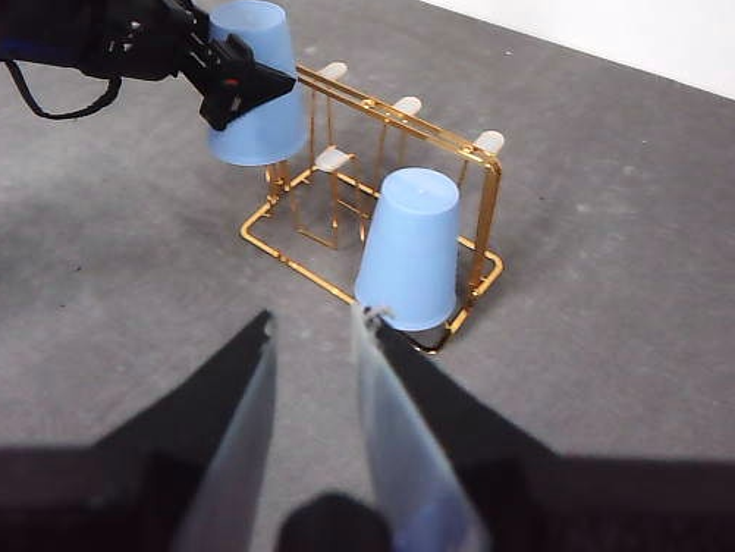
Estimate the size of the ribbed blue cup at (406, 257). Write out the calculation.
True span: about 12.4 cm
Edges: (404, 329), (410, 168)
Span in pixels = sqrt((410 - 404)^2 + (329 - 168)^2) = 161 px
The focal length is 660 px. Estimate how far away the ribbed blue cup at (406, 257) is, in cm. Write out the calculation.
Depth = focal length * true span / span in pixels = 660 * 12.4 / 161 = 50.8 cm
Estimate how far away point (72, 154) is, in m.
0.72
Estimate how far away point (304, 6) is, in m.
0.94
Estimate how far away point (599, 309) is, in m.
0.57
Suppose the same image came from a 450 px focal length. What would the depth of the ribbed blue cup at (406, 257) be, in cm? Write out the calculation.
Depth = focal length * true span / span in pixels = 450 * 12.4 / 161 = 34.7 cm
